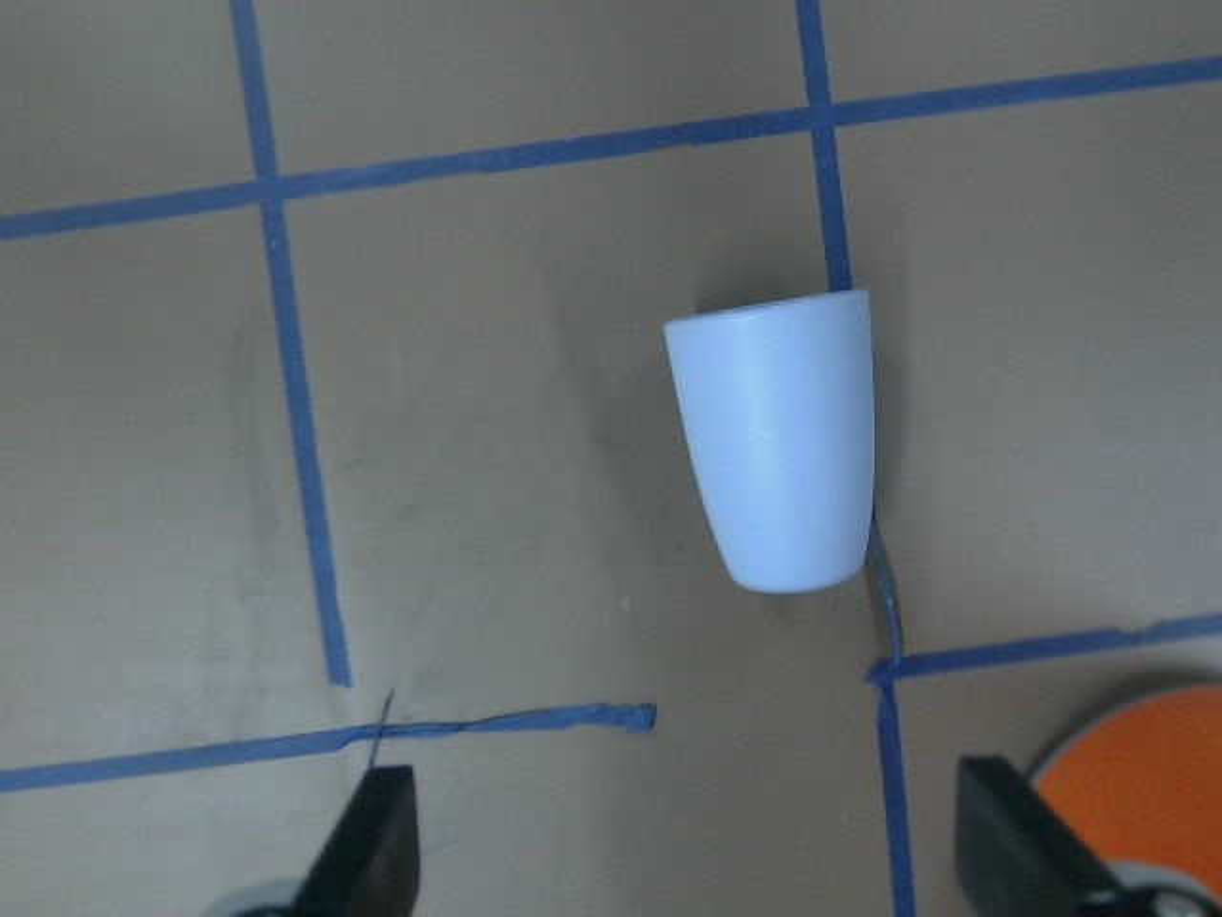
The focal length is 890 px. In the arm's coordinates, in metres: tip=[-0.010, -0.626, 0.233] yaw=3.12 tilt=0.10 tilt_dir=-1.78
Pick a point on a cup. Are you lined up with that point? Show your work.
Cup: at (774, 381)
Spot straight below the gripper: (638, 589)
Offset right in the picture ≈ 0.047 m
Offset up in the picture ≈ 0.084 m
Picture right, in the arm's axes = (cos(yaw), sin(yaw)) = (cos(3.12), sin(3.12)) = (-1.000, 0.022)
Picture up, in the arm's axes = (-sin(yaw), cos(yaw)) = (-0.022, -1.000)
Move = offset right × picture right + offset up × picture up = 0.047 × (-1.000, 0.022) + 0.084 × (-0.022, -1.000) = (-0.049, -0.083) m
Target = tip + move = (-0.010, -0.626) + (-0.049, -0.083) = (-0.059, -0.709) m
Distance to move = √((-0.049)² + (-0.083)²) = 0.096 m
Lined up (within 0.02 m)? 0.096 ≥ 0.02, so no
